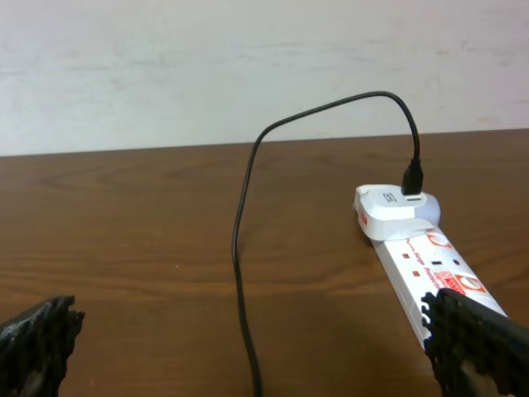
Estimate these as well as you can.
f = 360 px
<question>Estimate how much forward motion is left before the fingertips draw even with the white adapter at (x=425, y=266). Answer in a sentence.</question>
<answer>That'd be 7.0 in.</answer>
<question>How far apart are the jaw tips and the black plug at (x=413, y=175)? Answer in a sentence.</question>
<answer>It measures 11.4 in.</answer>
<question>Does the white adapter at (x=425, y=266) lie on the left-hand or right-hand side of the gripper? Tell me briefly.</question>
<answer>From what I can see, right.</answer>
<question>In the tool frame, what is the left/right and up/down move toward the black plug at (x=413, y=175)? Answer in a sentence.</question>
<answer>To center the black plug at (x=413, y=175) on the tool axis, the gripper moves 6.2 in to the right and 1.9 in down.</answer>
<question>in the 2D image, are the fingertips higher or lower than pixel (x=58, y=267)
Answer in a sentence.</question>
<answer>In the 2D image, the fingertips appear lower than pixel (x=58, y=267).</answer>
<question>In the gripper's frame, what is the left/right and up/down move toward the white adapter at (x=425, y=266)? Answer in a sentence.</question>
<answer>Shift 6.1 in to the right and 4.2 in down.</answer>
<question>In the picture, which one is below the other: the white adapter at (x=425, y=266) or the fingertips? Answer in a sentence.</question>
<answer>The fingertips appear below the white adapter at (x=425, y=266) in the picture.</answer>
